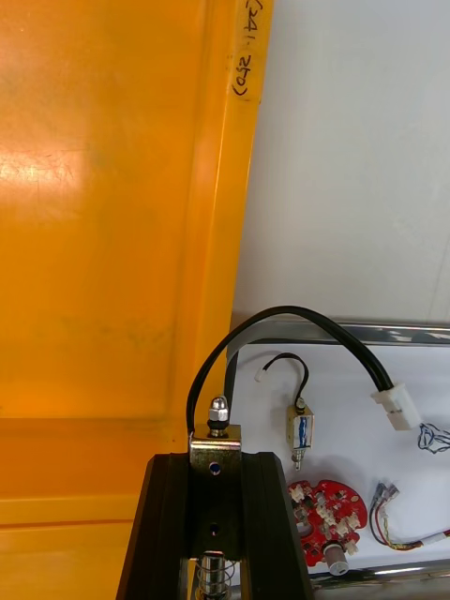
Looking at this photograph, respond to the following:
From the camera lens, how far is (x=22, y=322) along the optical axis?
0.225m

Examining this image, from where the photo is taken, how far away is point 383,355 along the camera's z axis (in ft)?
0.926

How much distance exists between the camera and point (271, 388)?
0.876 feet

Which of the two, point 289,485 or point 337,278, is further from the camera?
point 289,485

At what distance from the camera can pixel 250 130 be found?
0.162m

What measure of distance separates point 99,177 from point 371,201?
0.593 feet

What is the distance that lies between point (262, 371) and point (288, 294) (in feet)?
0.189

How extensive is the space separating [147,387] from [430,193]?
0.243 meters

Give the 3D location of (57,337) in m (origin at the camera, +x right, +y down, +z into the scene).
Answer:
(-0.100, 0.029, 0.231)

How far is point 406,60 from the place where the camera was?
23.8cm

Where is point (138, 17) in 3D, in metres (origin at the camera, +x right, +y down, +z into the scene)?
(-0.043, -0.151, 0.201)

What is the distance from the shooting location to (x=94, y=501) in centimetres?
18.9

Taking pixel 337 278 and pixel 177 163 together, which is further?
pixel 337 278

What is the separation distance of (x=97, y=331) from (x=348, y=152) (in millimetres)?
202

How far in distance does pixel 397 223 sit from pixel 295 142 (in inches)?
3.77

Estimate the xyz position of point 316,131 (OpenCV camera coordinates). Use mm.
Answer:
(65, -103, 237)

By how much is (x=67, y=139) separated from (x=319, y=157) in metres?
0.156

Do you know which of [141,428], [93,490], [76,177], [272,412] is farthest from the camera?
[272,412]

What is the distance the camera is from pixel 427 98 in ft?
0.809

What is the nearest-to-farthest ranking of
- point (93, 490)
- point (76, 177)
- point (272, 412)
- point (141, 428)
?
point (93, 490)
point (76, 177)
point (141, 428)
point (272, 412)

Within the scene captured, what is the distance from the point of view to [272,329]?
8.98 inches

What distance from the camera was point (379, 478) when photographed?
1.006 ft

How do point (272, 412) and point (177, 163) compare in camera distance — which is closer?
point (177, 163)
